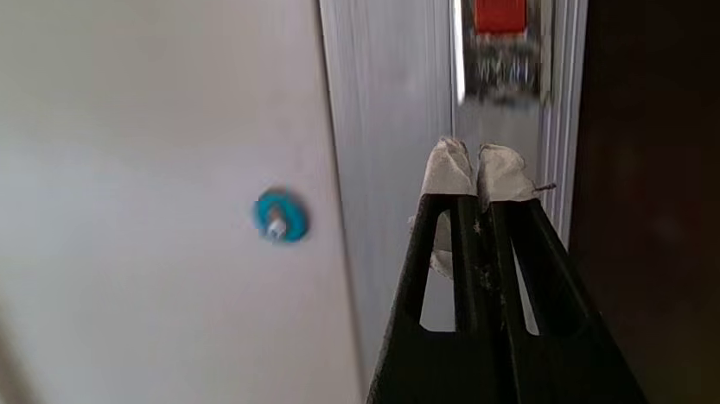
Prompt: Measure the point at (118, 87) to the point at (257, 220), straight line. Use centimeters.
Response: 15.9

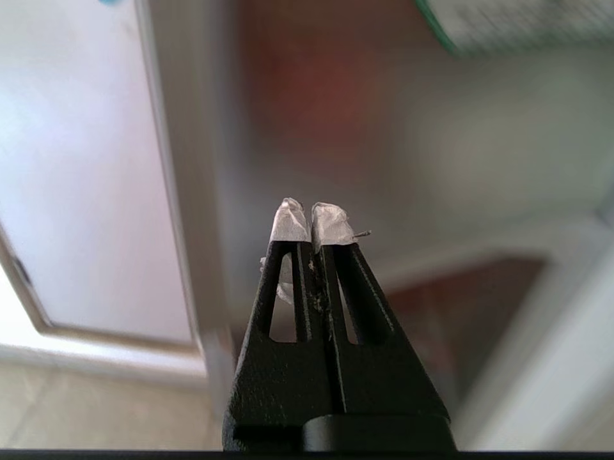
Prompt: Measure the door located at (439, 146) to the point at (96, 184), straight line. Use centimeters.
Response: 75.4

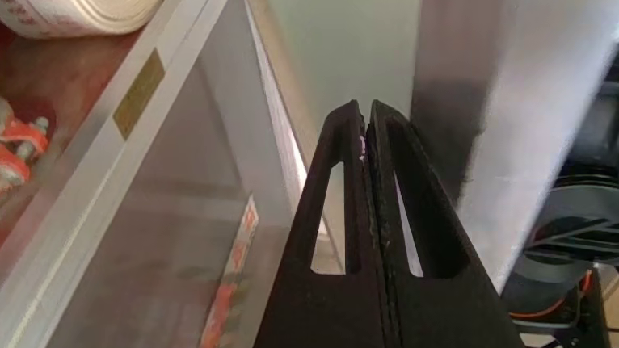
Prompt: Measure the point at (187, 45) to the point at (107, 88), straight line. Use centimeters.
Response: 14.2

